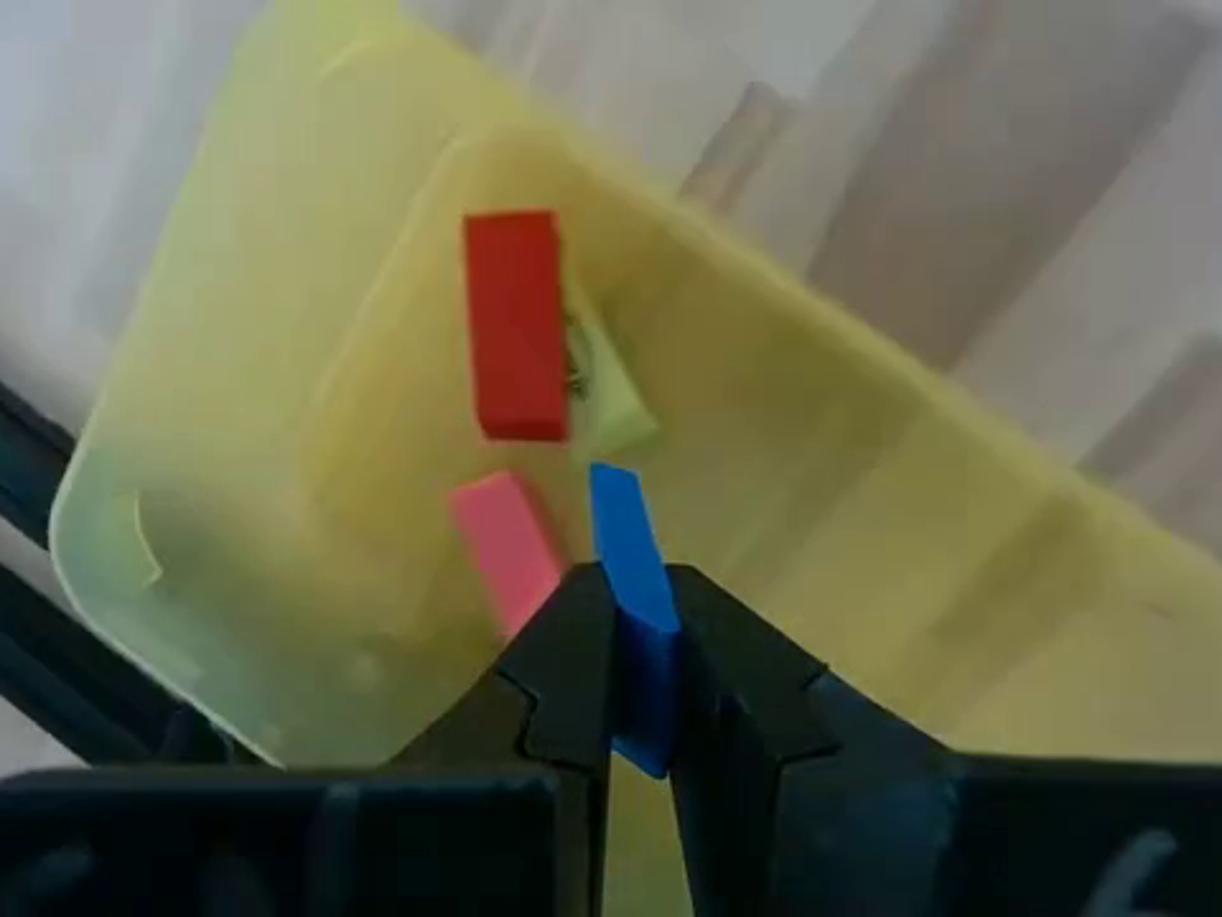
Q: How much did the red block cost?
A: I can't tell the price of the red block from a photo.
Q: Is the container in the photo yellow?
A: Yes, it is yellow.
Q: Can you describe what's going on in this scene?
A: A dark gripper is holding a blue block over a translucent yellow bin. Inside the bin are a red block, a pink block and a pale yellow-green piece with dark markings. The bin rests on a light surface with a wood-like pattern.
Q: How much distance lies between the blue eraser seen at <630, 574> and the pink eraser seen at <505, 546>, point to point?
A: 101 millimeters.
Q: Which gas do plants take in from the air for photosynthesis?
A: Carbon dioxide.
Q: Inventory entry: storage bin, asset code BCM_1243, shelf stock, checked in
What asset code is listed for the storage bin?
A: The storage bin's asset code is BCM_1243.
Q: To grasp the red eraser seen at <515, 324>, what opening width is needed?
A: 20 millimeters.
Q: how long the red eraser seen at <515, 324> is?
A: 50 millimeters.
